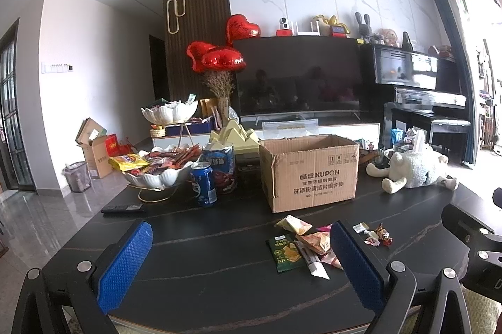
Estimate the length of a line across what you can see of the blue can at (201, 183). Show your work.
True size ≈ 5.7 cm
Edges: (193, 185), (214, 182)
Size in pixels = √((214 − 193)² + (185 − 182)²) = 21 px
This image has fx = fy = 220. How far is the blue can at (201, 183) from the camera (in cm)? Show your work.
Distance = focal length × true size ÷ size in pixels = 220 × 5.7 ÷ 21 = 59.7 cm
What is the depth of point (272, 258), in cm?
37.1
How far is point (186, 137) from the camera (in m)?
1.70
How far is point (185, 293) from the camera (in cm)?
30.1
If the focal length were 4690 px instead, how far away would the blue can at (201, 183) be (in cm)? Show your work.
Distance = focal length × true size ÷ size in pixels = 4690 × 5.7 ÷ 21 = 1273.0 cm
